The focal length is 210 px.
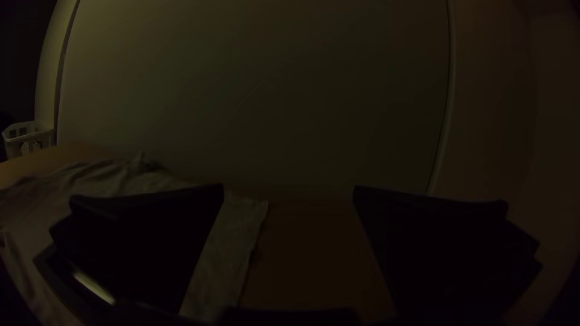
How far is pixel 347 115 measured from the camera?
578 millimetres

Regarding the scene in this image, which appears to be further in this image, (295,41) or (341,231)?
(295,41)

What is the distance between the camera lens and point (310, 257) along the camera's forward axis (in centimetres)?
31.5

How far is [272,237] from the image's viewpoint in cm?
36.1

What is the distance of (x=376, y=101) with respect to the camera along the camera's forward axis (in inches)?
22.51

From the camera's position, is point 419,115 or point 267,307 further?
point 419,115

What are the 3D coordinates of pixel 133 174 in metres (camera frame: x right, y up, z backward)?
(-0.448, -0.107, -0.468)

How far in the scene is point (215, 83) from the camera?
566mm

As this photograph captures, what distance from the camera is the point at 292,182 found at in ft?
1.989

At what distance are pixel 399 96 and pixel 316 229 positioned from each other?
0.456 metres

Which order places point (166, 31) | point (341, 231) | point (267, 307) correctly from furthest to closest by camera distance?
point (166, 31), point (341, 231), point (267, 307)

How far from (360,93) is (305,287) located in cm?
50.8

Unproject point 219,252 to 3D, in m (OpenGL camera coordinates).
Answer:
(-0.112, -0.184, -0.284)

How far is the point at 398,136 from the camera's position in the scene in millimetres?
589

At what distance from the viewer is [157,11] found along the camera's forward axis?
529mm

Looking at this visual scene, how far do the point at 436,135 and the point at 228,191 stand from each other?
696 mm

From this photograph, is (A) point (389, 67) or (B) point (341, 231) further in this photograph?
(A) point (389, 67)

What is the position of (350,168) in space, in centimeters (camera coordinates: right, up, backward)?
(18.4, -9.1, -60.2)

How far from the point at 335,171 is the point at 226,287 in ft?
1.501

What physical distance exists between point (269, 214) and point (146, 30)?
0.733 m

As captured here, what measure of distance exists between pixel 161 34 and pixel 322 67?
0.549m

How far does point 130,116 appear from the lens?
0.582 metres

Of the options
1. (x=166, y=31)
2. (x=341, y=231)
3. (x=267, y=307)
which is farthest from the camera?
(x=166, y=31)
